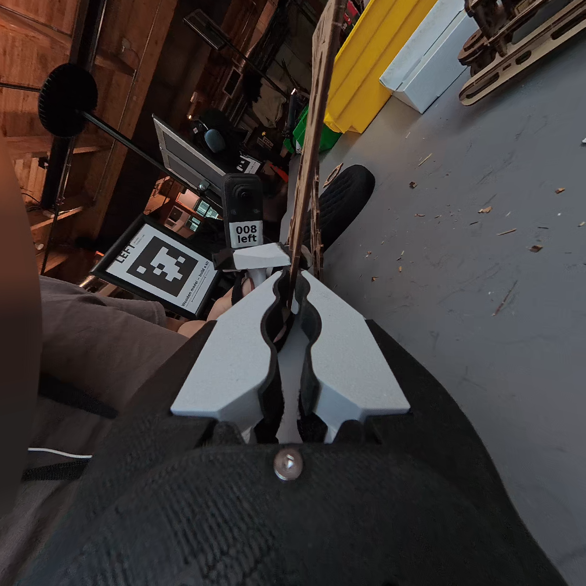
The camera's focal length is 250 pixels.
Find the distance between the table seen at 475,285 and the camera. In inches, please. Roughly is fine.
5 in.
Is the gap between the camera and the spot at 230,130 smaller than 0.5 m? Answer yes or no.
No.
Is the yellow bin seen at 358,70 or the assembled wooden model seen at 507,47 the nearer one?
The assembled wooden model.
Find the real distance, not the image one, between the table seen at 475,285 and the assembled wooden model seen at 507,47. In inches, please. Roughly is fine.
7 in.
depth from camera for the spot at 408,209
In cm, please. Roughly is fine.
20 cm.
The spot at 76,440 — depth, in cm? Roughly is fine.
18 cm.
